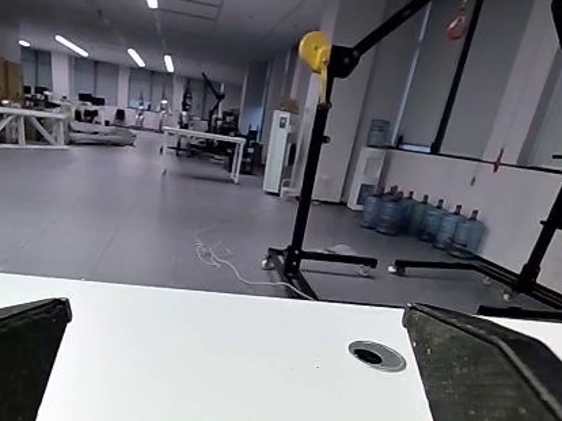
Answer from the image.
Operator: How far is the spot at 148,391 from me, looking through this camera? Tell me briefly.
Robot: Somewhere near 297 millimetres.
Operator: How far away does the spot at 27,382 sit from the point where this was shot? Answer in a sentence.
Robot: The depth is 72 millimetres.
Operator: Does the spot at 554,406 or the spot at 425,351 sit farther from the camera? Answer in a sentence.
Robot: The spot at 425,351 is more distant.
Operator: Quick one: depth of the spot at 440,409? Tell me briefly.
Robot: 81 millimetres.
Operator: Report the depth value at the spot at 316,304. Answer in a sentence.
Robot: The depth is 523 millimetres.
